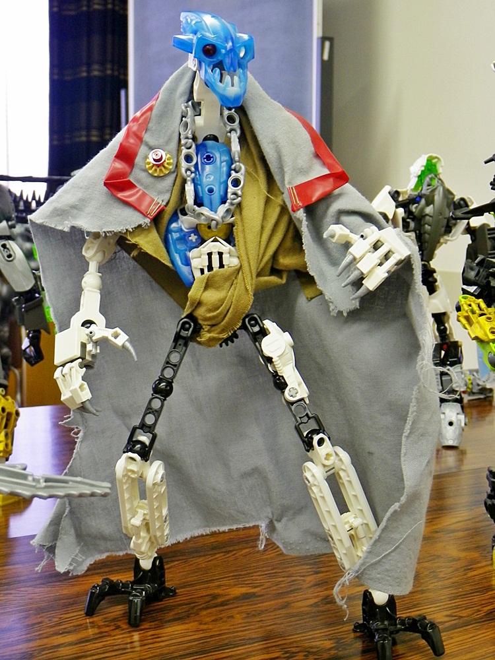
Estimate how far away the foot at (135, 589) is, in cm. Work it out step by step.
Edge pixels: (85, 615), (164, 565)
Real size: about 4.5 cm
Size in pixels = sqrt((164 - 85)^2 + (615 - 565)^2) = 93 px
Focal length: about 970 px
Distance from the camera = focal length * real size / size in pixels = 970 * 4.5 / 93 = 46.9 cm
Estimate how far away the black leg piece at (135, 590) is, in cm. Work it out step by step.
Edge pixels: (85, 614), (164, 565)
Real size: about 4.5 cm
Size in pixels = sqrt((164 - 85)^2 + (614 - 565)^2) = 93 px
Distance from the camera = focal length * real size / size in pixels = 970 * 4.5 / 93 = 46.9 cm
